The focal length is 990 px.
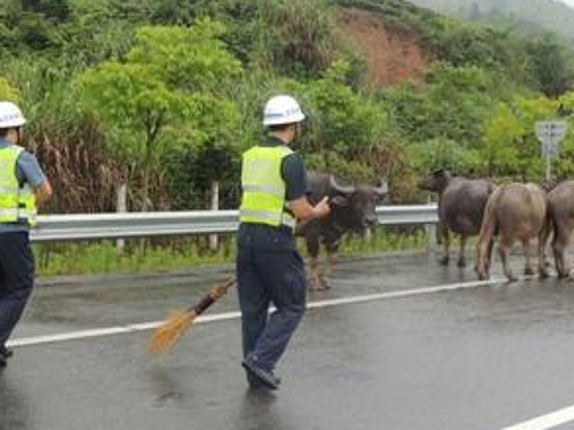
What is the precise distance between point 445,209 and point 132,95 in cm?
497

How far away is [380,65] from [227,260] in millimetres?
34689

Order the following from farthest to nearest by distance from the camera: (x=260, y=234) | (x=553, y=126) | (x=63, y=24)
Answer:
(x=63, y=24) > (x=553, y=126) > (x=260, y=234)

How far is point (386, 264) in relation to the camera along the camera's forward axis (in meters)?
15.1

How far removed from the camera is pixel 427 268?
14.6m

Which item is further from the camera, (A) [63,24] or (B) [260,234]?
(A) [63,24]

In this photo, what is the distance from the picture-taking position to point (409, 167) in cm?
2156

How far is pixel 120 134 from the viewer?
50.2ft

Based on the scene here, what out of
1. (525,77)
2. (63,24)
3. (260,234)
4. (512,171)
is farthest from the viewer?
(525,77)

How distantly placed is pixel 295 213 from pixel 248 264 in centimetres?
51

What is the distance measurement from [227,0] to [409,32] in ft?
52.5

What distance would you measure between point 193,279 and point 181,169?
440cm

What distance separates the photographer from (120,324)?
879 centimetres

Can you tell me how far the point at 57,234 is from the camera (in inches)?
463

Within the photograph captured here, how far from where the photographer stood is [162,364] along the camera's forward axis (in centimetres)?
722

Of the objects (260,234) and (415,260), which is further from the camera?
(415,260)

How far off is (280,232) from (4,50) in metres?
26.5

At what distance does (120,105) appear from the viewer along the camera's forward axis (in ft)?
47.6

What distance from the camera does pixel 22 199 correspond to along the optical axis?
735cm

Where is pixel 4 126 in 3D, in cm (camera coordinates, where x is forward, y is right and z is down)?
(746, -215, -67)

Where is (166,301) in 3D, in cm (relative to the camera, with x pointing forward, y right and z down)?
(1031, -127, 91)

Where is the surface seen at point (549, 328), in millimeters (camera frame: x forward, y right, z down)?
(9219, 2409, 1050)

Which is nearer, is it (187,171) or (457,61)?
(187,171)
